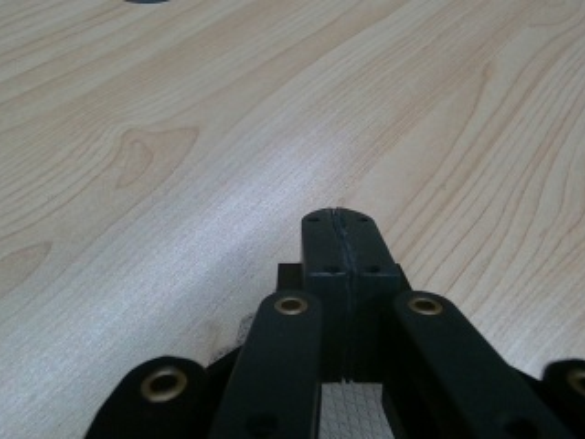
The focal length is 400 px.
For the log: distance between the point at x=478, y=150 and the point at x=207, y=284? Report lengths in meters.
~0.126 meters.
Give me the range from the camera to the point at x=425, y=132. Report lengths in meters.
~0.172 meters.
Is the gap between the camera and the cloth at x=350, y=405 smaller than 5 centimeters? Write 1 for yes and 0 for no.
0
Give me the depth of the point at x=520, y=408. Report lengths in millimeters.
~50 millimeters.
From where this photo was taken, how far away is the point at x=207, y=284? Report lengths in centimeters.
~13.2 centimeters.
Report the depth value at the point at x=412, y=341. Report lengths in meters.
~0.065 meters.
